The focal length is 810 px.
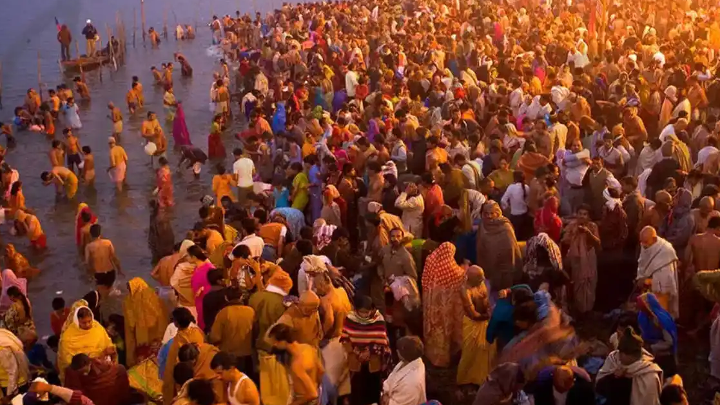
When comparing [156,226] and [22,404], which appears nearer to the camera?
[22,404]

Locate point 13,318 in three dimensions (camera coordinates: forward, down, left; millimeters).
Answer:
(8440, 1152, 3430)

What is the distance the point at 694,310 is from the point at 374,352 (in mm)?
3217

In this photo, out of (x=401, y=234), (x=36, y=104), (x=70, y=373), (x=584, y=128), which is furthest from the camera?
(x=36, y=104)

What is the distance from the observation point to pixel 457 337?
24.4 feet

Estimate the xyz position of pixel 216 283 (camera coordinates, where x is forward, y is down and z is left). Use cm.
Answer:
(752, 73, 129)

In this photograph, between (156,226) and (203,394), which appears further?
(156,226)

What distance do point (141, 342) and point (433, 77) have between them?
9438 mm

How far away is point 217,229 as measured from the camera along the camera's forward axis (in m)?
9.25

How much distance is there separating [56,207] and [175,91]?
43.8ft

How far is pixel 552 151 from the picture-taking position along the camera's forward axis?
10.8 metres

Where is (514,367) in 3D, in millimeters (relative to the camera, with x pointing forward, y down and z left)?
(5526, 1127, -1054)

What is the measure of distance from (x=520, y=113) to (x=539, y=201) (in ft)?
15.4

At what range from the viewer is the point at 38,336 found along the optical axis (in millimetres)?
9133

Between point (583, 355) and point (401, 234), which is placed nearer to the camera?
point (583, 355)

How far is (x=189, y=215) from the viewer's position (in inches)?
583

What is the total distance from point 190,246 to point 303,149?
4965 mm

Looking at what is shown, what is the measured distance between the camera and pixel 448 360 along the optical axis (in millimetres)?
7576

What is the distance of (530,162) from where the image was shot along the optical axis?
9872mm

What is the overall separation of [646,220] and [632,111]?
3821 mm

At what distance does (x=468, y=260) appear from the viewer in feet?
25.7

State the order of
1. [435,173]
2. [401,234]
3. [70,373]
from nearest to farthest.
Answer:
[70,373] → [401,234] → [435,173]

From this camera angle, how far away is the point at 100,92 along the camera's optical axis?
98.3 ft
